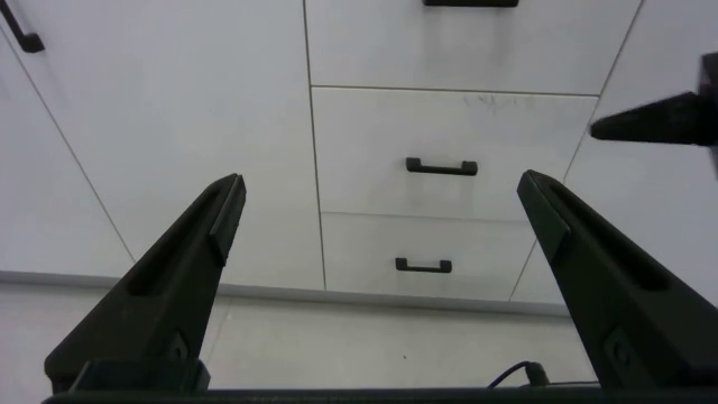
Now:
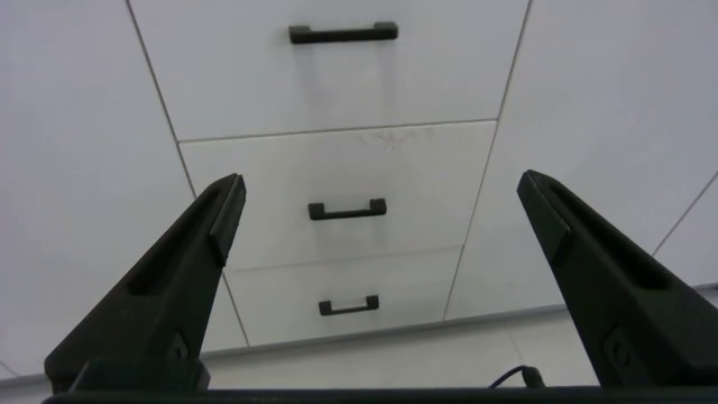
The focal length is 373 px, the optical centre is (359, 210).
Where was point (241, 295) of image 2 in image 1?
[331, 238]
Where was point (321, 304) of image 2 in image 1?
[397, 260]
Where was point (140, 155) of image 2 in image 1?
[279, 94]
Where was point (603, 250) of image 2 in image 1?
on the gripper
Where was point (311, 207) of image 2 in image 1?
[408, 160]
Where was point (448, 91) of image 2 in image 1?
[554, 62]
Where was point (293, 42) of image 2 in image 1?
[424, 3]
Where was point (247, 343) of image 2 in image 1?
[324, 287]
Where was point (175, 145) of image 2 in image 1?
[308, 88]
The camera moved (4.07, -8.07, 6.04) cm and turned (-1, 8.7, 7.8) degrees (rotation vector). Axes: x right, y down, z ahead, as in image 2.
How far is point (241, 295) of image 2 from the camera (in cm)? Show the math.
In image 1: (331, 238)
Lens distortion: small
Without the rotation = (331, 238) rotated by (1, -8.7, -7.8) degrees = (277, 240)
Shift in y = 240 - 295 = -55 px
Pixels from centre = 240 - 210 = 30 px
Depth = (focal length · move down - pixels from centre · move ahead) / shift = (373 · (-8.07) - 30 · 6.04) / (-55) = (-3010.11 - 181.2) / (-55) = -3191.31 / (-55) = 58.0 cm
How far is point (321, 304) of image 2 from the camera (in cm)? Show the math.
In image 1: (397, 260)
Lens distortion: small
Without the rotation = (397, 260) rotated by (1, -8.7, -7.8) degrees = (346, 251)
Shift in y = 251 - 304 = -53 px
Pixels from centre = 251 - 210 = 41 px
Depth = (focal length · move down - pixels from centre · move ahead) / shift = (373 · (-8.07) - 41 · 6.04) / (-53) = (-3010.11 - 247.64) / (-53) = -3257.75 / (-53) = 61.5 cm
